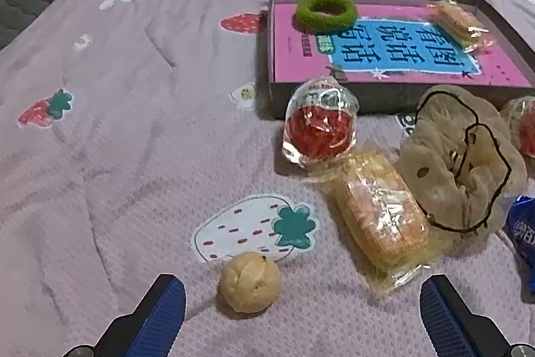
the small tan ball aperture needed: 3.5 centimetres
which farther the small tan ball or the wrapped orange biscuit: The wrapped orange biscuit
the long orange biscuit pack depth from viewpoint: 21.4 centimetres
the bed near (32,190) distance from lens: 24.2 centimetres
